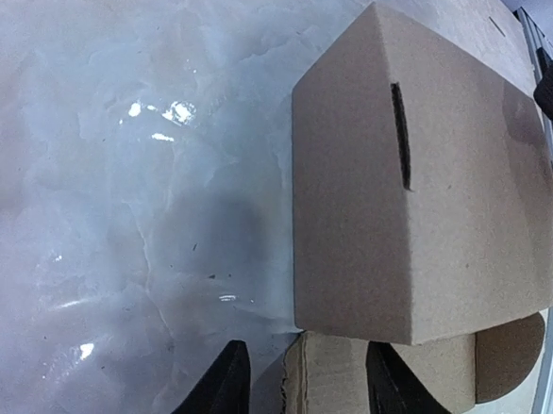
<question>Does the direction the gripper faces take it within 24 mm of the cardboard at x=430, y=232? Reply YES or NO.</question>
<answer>NO</answer>
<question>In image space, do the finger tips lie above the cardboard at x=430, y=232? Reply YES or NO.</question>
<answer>NO</answer>
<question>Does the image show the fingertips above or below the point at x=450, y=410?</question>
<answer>above</answer>
